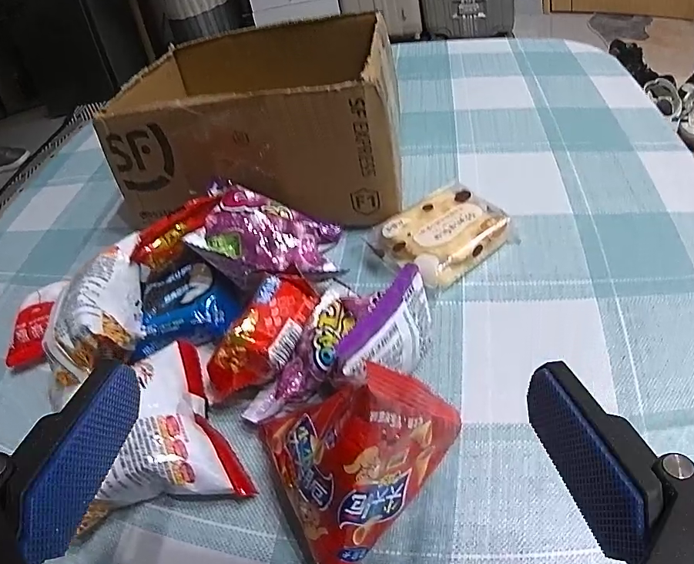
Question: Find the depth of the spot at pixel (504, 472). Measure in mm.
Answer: 204 mm

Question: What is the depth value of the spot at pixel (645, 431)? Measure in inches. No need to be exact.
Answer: 8 in

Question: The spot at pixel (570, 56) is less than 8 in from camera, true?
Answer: no

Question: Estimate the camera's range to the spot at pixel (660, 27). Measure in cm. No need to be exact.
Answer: 181 cm

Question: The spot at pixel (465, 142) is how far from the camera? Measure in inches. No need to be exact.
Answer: 16 in

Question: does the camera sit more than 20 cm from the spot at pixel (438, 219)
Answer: yes

